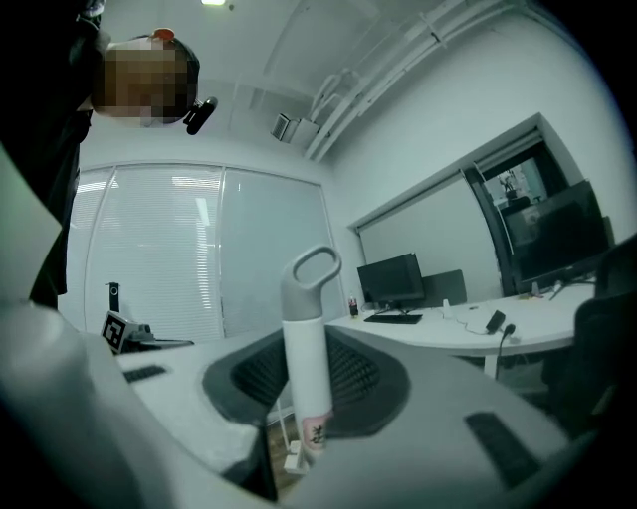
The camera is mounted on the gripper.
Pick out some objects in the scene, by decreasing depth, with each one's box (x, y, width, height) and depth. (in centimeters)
- black computer monitor: [357, 254, 68, 53]; 114.2 cm
- black keyboard: [364, 314, 58, 10]; 105.4 cm

